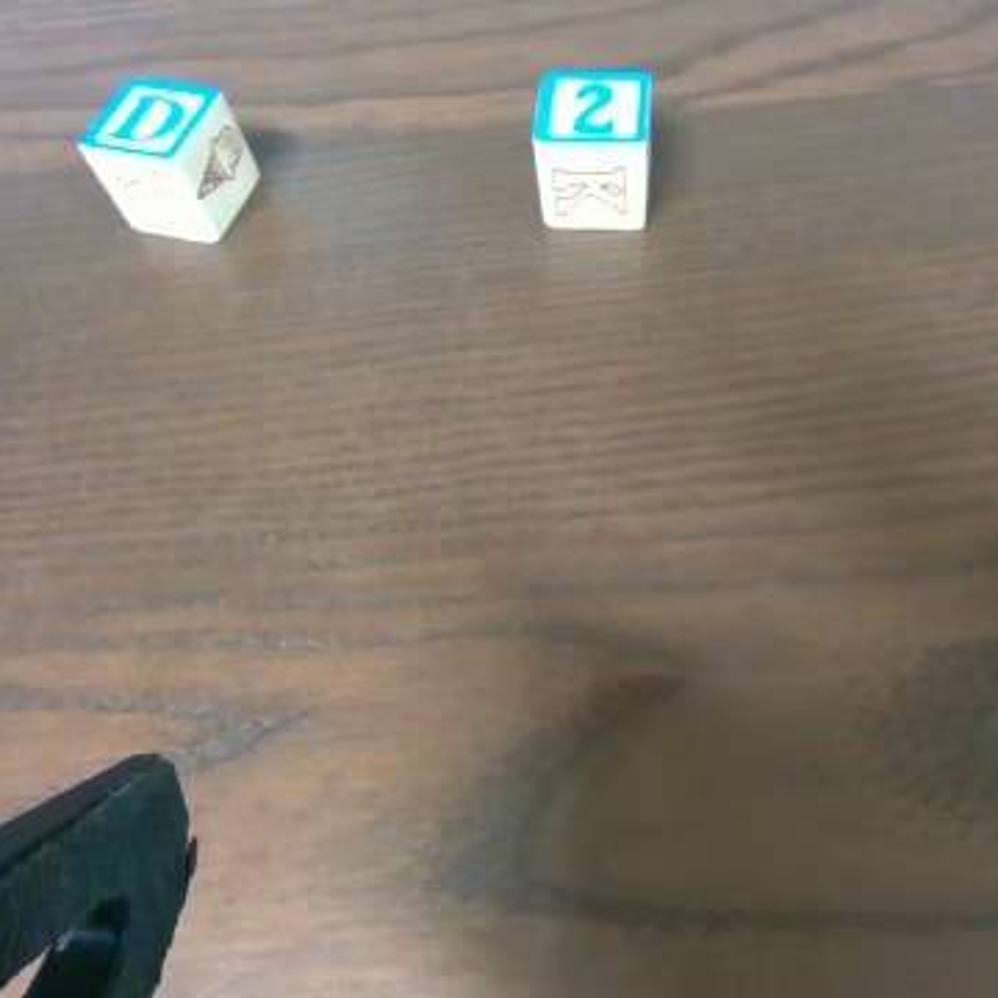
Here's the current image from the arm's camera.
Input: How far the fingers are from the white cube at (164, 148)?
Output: My estimate: 22.4 centimetres.
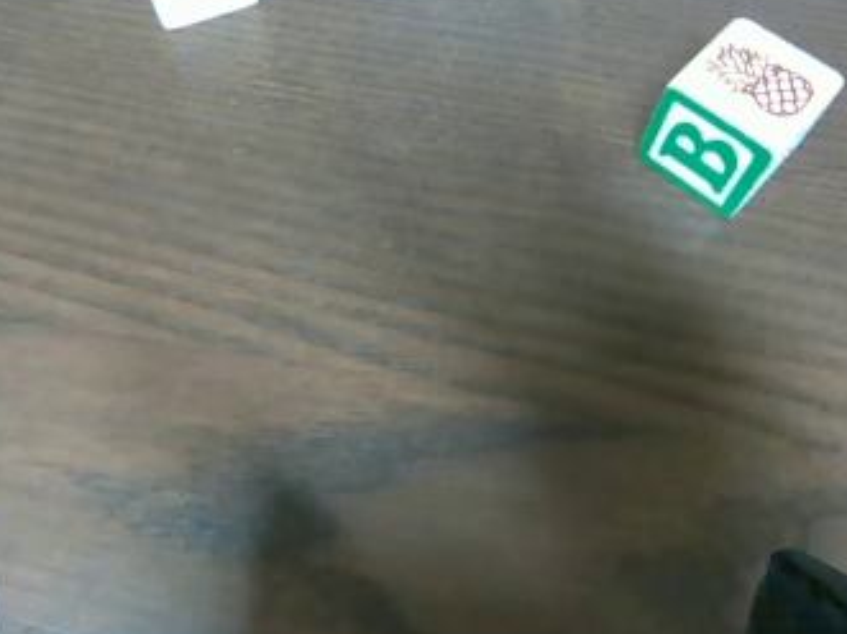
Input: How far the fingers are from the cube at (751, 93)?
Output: My estimate: 15.6 centimetres.
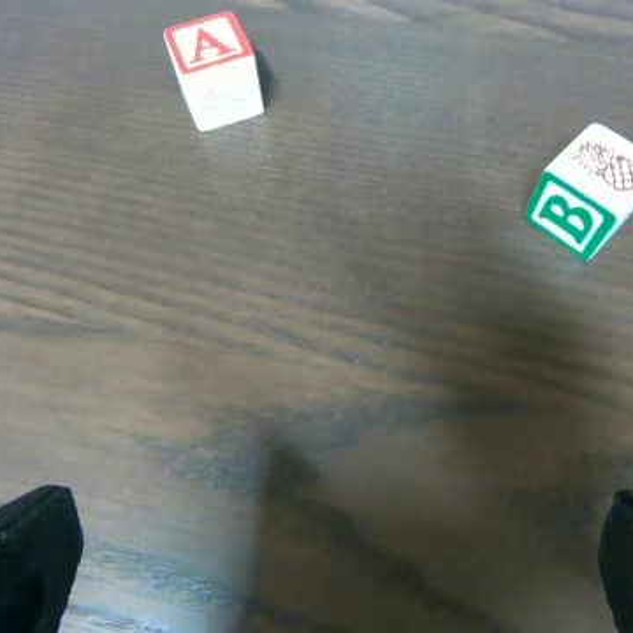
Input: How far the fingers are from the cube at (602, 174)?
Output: My estimate: 15.6 centimetres.
